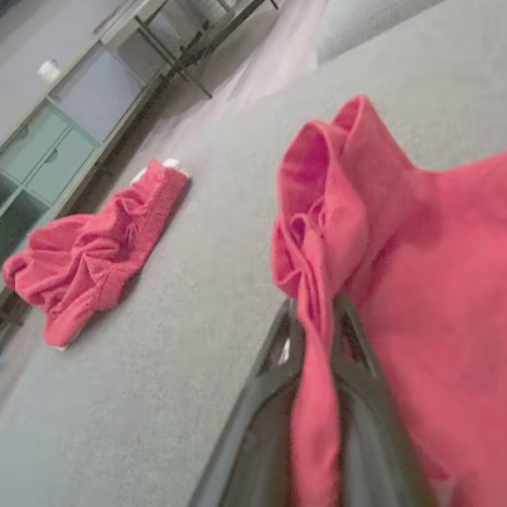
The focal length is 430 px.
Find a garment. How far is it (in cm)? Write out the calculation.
Location: (69, 273)
Edge pixels: (32, 303), (185, 174)
Apparent span = √((185 − 32)² + (303 − 174)²) = 200 px
Physical span ≈ 18.3 cm
Depth = focal length × physical span ÷ apparent span = 430 × 18.3 ÷ 200 = 39.3 cm
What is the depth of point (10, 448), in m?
0.387
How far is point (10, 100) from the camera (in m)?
2.219
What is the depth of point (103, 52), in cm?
229.9
